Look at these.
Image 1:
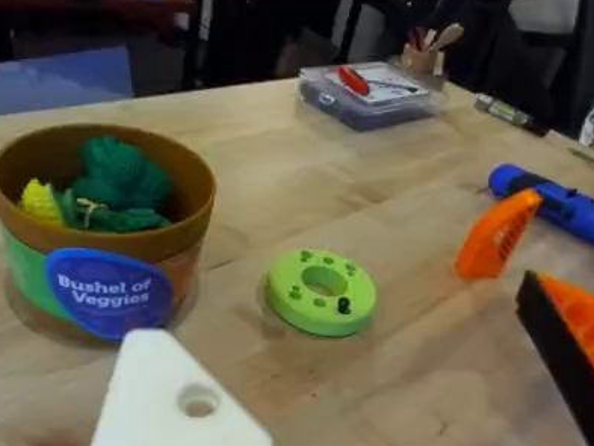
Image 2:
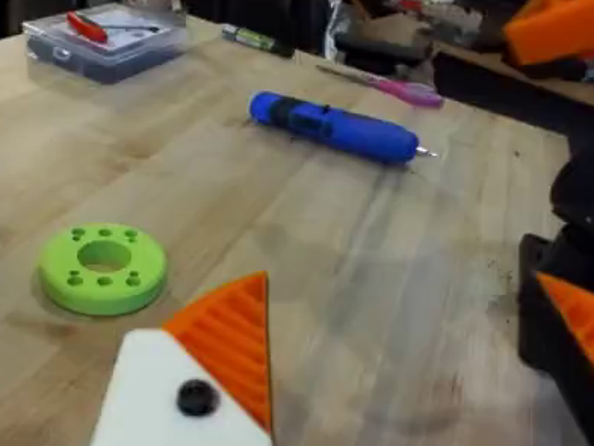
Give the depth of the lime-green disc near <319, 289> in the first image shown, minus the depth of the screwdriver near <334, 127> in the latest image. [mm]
-194mm
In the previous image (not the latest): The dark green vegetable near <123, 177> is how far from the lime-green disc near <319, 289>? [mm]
about 179mm
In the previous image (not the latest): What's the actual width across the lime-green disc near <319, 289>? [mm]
about 88mm
